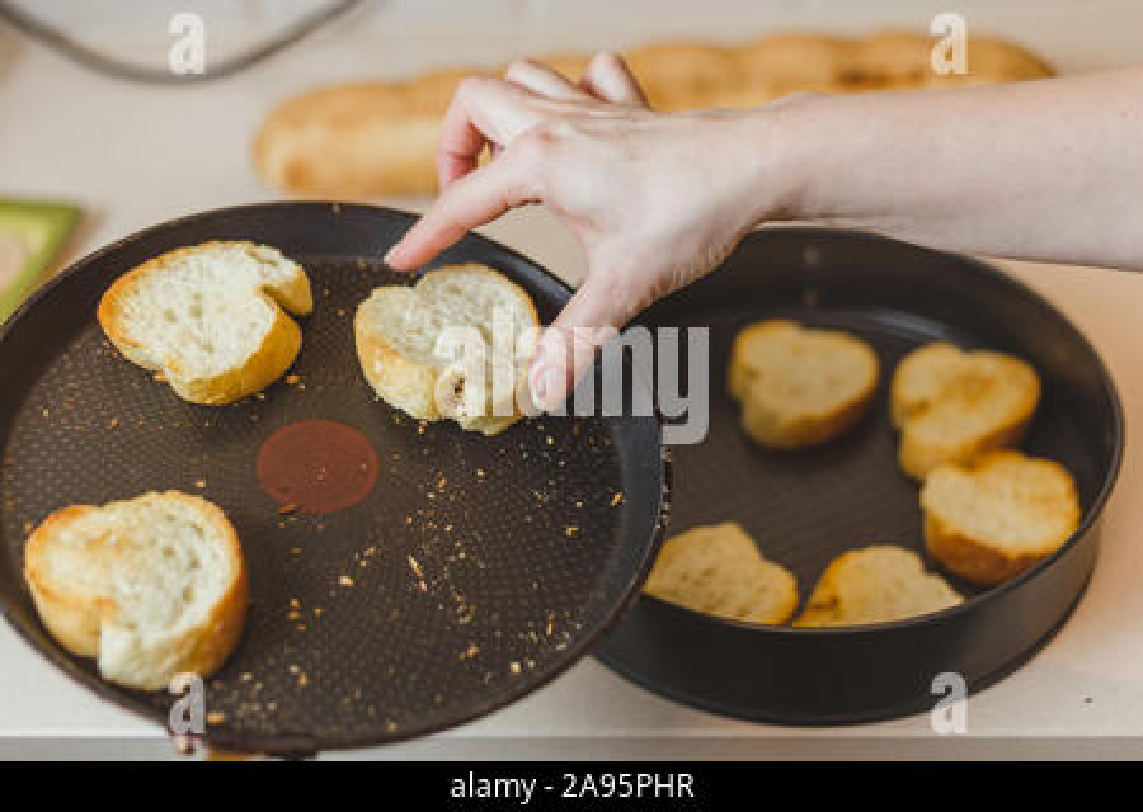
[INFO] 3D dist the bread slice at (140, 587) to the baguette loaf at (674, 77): 20 inches
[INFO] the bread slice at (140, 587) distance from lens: 30 inches
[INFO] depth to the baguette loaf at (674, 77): 45 inches
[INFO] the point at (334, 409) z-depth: 32 inches
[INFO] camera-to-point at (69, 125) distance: 47 inches
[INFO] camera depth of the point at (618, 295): 31 inches
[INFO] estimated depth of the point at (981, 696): 35 inches
